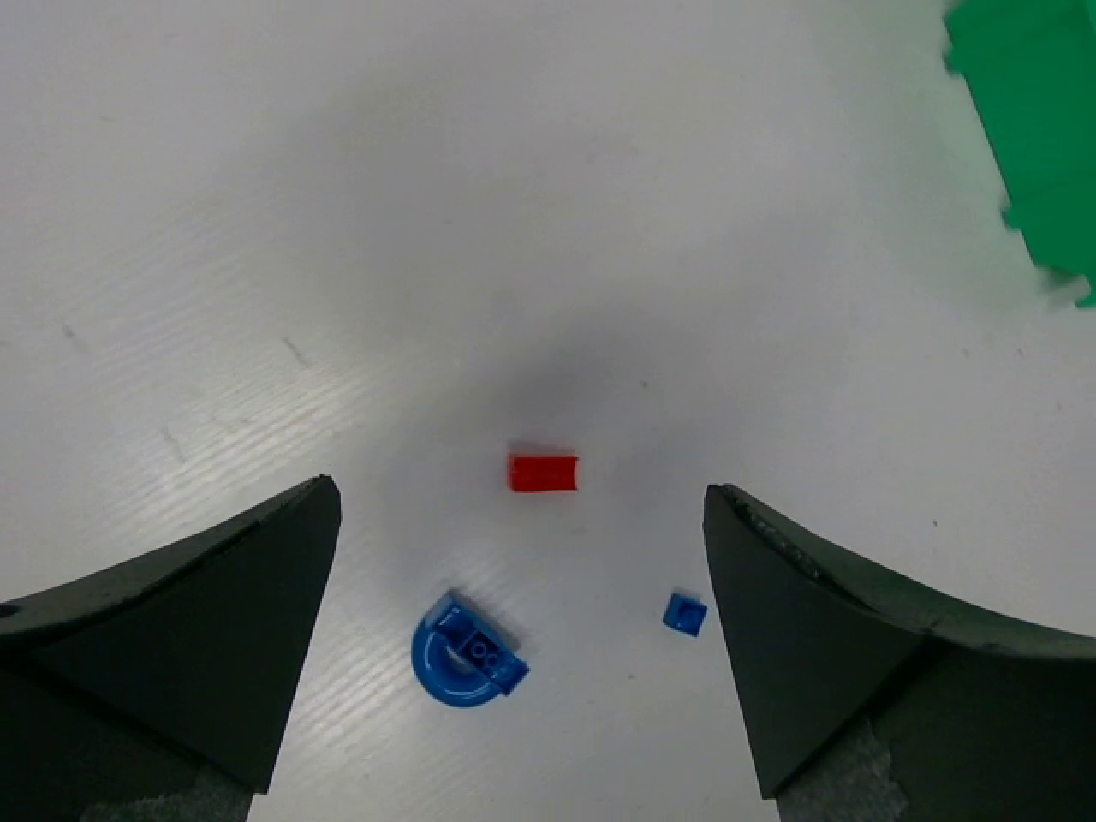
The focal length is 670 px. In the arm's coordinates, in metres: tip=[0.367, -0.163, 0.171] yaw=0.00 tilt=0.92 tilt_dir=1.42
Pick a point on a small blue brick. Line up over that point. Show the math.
Small blue brick: at (685, 610)
Going straight down, the gripper lands at: (470, 462)
Error right in the image ≈ 0.104 m
Error up in the image ≈ -0.072 m
Image right, in the arm's axes = (cos(yaw), sin(yaw)) = (cos(0.00), sin(0.00)) = (1.000, 0.000)
Image up, in the arm's axes = (-sin(yaw), cos(yaw)) = (0.000, 1.000)
Move = error right · image right + error up · image up = 0.104 · (1.000, 0.000) + (-0.072) · (0.000, 1.000) = (0.104, -0.072) m
New position = tip + move = (0.367, -0.163) + (0.104, -0.072) = (0.471, -0.235) m
Length of the move = √(0.104² + (-0.072)²) = 0.126 m
Already lined up (within 0.02 m)? 0.126 ≥ 0.02, so no
